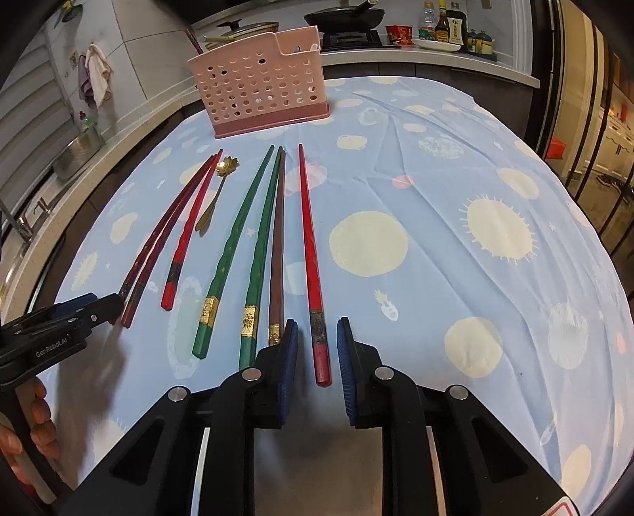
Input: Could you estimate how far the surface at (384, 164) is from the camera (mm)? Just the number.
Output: 207
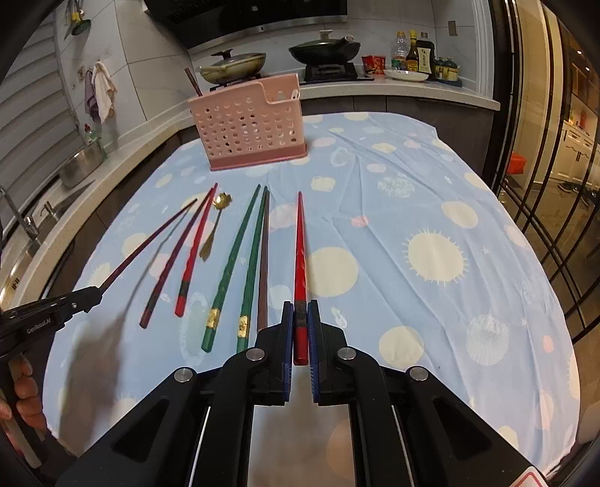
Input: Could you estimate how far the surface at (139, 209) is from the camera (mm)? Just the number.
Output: 356
